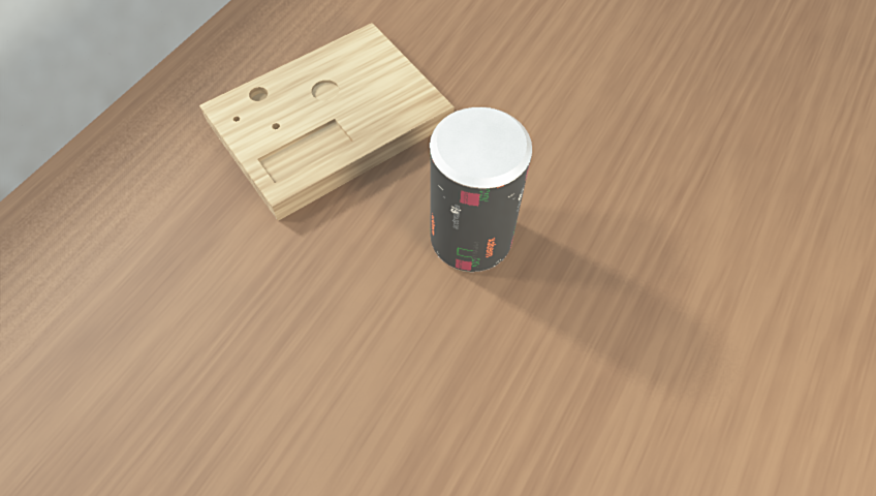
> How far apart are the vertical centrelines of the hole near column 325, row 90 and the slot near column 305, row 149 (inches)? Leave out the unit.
2.7
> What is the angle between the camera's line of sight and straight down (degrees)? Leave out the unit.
30
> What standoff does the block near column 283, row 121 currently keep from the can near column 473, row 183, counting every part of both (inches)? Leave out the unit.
2.9
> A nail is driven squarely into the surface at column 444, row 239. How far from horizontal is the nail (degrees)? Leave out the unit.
0
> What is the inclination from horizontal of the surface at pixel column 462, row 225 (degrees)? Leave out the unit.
90
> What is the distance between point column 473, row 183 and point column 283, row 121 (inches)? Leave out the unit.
8.9
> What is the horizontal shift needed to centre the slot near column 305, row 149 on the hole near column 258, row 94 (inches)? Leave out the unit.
3.1
